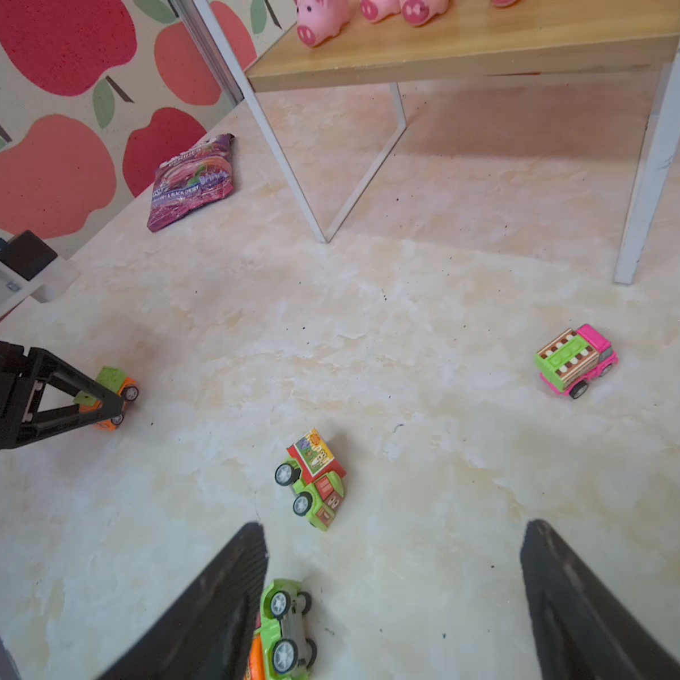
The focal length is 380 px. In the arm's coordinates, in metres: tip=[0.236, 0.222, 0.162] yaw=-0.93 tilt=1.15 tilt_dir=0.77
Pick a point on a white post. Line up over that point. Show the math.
White post: at (676, 88)
Spot straight below the gripper: (467, 595)
Offset right in the image ≈ 0.136 m
Offset up in the image ≈ 0.163 m
Image right, in the arm's axes = (cos(yaw), sin(yaw)) = (cos(-0.93), sin(-0.93)) = (0.598, -0.802)
Image up, in the arm's axes = (-sin(yaw), cos(yaw)) = (0.802, 0.598)
Move = offset right × image right + offset up × image up = 0.136 × (0.598, -0.802) + 0.163 × (0.802, 0.598) = (0.212, -0.012) m
New position = tip + move = (0.236, 0.222) + (0.212, -0.012) = (0.448, 0.210) m
Distance to move = √(0.212² + (-0.012)²) = 0.212 m
Lined up already (within 0.02 m)? 0.212 ≥ 0.02, so no
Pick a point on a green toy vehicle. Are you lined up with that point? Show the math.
Green toy vehicle: at (287, 603)
Spot straight below the gripper: (467, 595)
Offset right in the image ≈ -0.095 m
Offset up in the image ≈ -0.002 m
Image right, in the arm's axes = (cos(yaw), sin(yaw)) = (cos(-0.93), sin(-0.93)) = (0.598, -0.802)
Image up, in the arm's axes = (-sin(yaw), cos(yaw)) = (0.802, 0.598)
Move = offset right × image right + offset up × image up = -0.095 × (0.598, -0.802) + (-0.002) × (0.802, 0.598) = (-0.058, 0.075) m
New position = tip + move = (0.236, 0.222) + (-0.058, 0.075) = (0.178, 0.297) m
Distance to move = √((-0.058)² + 0.075²) = 0.095 m
Lined up (within 0.02 m)? 0.095 ≥ 0.02, so no
